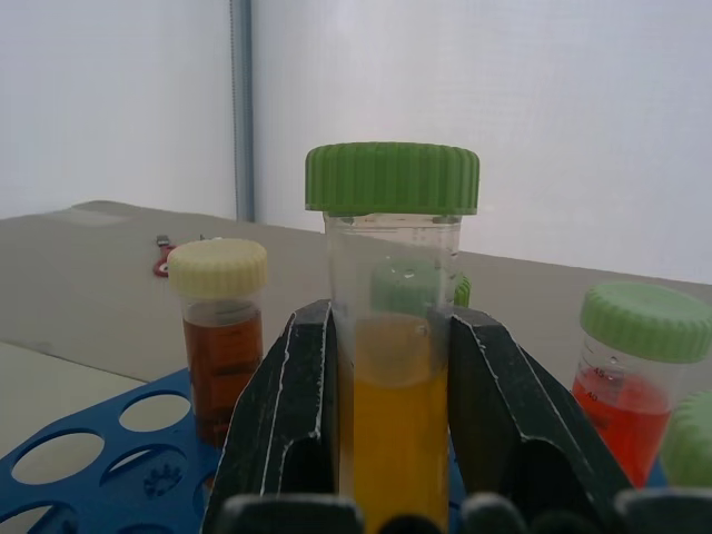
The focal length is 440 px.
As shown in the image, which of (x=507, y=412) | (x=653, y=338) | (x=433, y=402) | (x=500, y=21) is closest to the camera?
(x=507, y=412)

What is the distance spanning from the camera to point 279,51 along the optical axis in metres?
0.853

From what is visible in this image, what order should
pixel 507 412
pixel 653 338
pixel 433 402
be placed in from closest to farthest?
pixel 507 412, pixel 433 402, pixel 653 338

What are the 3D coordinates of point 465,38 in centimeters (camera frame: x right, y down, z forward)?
(19.7, -39.0, 74.2)

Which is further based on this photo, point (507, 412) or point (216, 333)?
point (216, 333)

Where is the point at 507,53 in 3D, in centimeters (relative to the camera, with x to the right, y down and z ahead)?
(26.4, -35.6, 72.6)

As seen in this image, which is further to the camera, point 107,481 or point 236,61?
point 236,61

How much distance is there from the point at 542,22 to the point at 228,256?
2.487 feet

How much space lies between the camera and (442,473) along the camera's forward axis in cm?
8.9

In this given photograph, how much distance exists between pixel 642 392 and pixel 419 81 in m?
0.753

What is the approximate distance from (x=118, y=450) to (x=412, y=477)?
0.110 meters

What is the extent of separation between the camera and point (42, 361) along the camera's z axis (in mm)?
273

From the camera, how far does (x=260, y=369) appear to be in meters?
0.068

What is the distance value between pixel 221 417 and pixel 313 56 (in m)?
0.822

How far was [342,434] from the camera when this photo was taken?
84mm

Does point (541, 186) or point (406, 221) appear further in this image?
point (541, 186)

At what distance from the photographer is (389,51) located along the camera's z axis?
2.587 ft

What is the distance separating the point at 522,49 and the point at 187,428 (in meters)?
0.777

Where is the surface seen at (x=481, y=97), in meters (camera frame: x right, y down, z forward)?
(0.227, -0.294, 0.756)

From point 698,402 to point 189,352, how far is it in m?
0.150

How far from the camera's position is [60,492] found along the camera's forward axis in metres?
0.125

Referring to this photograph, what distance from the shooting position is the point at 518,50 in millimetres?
719

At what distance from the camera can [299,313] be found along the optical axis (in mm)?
84
